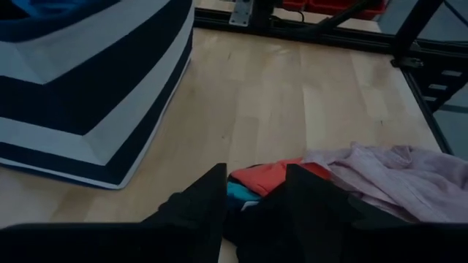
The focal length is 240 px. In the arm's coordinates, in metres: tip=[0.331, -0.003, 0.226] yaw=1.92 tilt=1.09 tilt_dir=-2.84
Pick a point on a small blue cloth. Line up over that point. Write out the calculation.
Small blue cloth: at (238, 191)
Where the gripper would land: below the image
Error right in the image ≈ 0.009 m
Error up in the image ≈ 0.091 m
Image right, in the arm's axes = (cos(yaw), sin(yaw)) = (cos(1.92), sin(1.92)) = (-0.342, 0.940)
Image up, in the arm's axes = (-sin(yaw), cos(yaw)) = (-0.940, -0.342)
Move = error right · image right + error up · image up = 0.009 · (-0.342, 0.940) + 0.091 · (-0.940, -0.342) = (-0.089, -0.023) m
Target = tip + move = (0.331, -0.003) + (-0.089, -0.023) = (0.242, -0.026) m
Distance to move = √((-0.089)² + (-0.023)²) = 0.092 m
Already lined up (within 0.02 m)? 0.092 ≥ 0.02, so no
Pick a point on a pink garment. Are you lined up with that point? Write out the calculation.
Pink garment: at (408, 179)
Where the gripper would land: below the image
Error right in the image ≈ 0.214 m
Error up in the image ≈ 0.092 m
Image right, in the arm's axes = (cos(yaw), sin(yaw)) = (cos(1.92), sin(1.92)) = (-0.342, 0.940)
Image up, in the arm's axes = (-sin(yaw), cos(yaw)) = (-0.940, -0.342)
Move = error right · image right + error up · image up = 0.214 · (-0.342, 0.940) + 0.092 · (-0.940, -0.342) = (-0.160, 0.170) m
Target = tip + move = (0.331, -0.003) + (-0.160, 0.170) = (0.171, 0.167) m
Distance to move = √((-0.160)² + 0.170²) = 0.233 m
Lined up (within 0.02 m)? 0.233 ≥ 0.02, so no
